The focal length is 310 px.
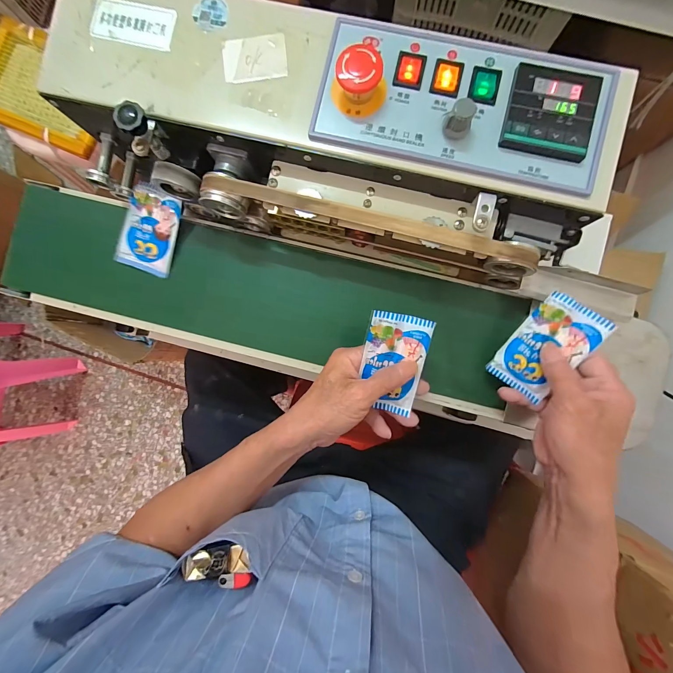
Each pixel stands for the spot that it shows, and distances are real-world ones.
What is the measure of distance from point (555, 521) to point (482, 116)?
37.4 cm

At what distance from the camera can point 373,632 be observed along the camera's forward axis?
198 millimetres

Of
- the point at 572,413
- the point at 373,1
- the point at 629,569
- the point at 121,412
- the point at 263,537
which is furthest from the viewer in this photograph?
the point at 121,412

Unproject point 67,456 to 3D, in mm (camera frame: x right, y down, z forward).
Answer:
(-1110, 495, 1264)

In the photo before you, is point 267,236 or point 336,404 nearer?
point 336,404

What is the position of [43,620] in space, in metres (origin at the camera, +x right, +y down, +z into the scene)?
(-0.171, 0.166, 0.179)

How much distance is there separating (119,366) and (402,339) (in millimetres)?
1352

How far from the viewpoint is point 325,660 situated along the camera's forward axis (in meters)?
0.17

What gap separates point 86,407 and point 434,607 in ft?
4.98

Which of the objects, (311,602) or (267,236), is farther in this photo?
(267,236)

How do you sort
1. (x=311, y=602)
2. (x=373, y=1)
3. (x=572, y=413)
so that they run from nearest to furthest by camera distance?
(x=311, y=602) → (x=572, y=413) → (x=373, y=1)

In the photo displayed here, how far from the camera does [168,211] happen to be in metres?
0.38

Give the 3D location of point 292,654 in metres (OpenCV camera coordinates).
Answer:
(-0.025, 0.181, 0.174)

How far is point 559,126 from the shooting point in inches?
10.29

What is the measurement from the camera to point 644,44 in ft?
2.04

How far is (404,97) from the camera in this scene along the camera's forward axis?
10.77 inches

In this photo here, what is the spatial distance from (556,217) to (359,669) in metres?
0.39

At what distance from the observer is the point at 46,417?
4.363ft

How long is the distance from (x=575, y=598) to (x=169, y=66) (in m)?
0.60

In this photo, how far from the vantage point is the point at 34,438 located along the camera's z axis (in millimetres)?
1258

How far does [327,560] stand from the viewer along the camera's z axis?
0.26m

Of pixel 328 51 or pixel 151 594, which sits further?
pixel 328 51

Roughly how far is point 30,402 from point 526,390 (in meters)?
1.76
